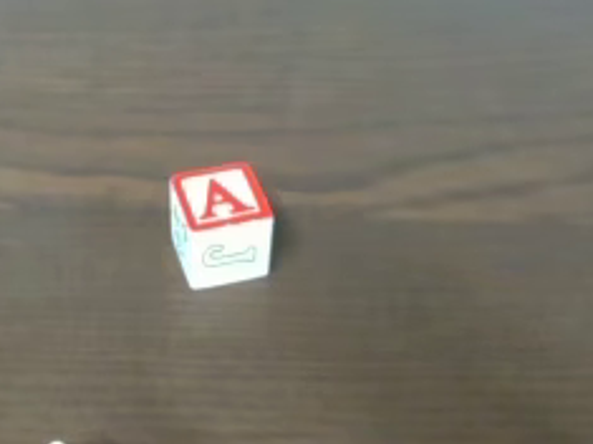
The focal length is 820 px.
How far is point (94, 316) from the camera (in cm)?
28.6
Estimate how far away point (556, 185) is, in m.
0.332
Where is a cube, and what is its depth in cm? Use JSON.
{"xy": [220, 215], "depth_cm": 27.8}
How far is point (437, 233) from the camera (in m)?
0.314
